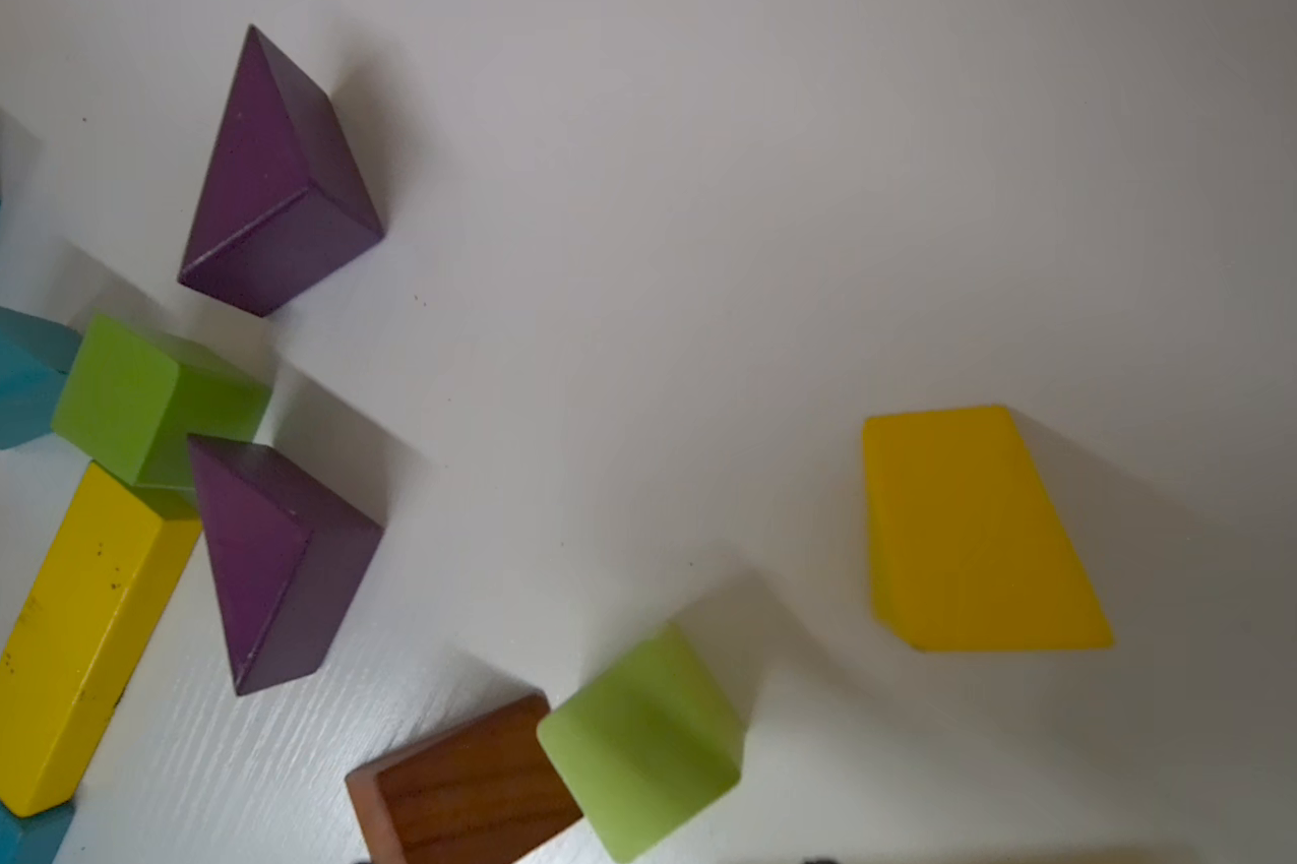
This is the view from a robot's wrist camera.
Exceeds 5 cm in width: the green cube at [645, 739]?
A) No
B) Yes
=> A
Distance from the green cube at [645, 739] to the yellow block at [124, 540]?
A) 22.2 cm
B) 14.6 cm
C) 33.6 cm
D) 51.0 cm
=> B
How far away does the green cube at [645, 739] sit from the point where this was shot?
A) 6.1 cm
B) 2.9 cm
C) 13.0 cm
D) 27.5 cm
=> C
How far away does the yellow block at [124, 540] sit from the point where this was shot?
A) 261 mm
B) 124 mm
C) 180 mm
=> C
